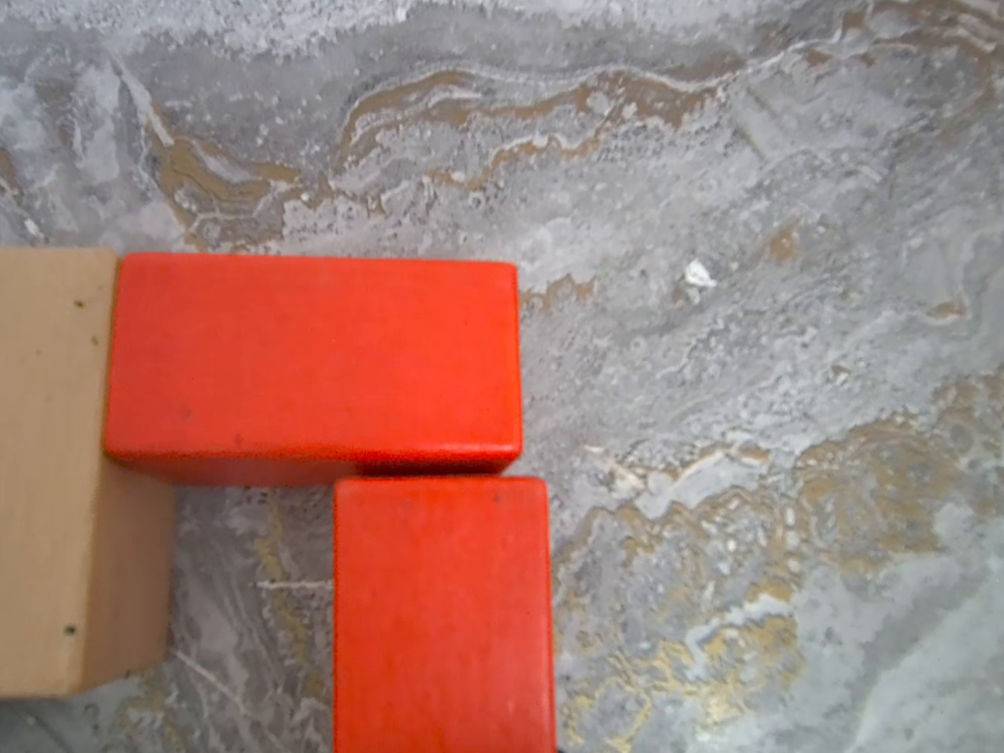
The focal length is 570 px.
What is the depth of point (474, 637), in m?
0.079
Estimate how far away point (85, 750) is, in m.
0.097
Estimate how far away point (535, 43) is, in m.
0.128
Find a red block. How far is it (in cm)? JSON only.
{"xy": [291, 369], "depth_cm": 8.2}
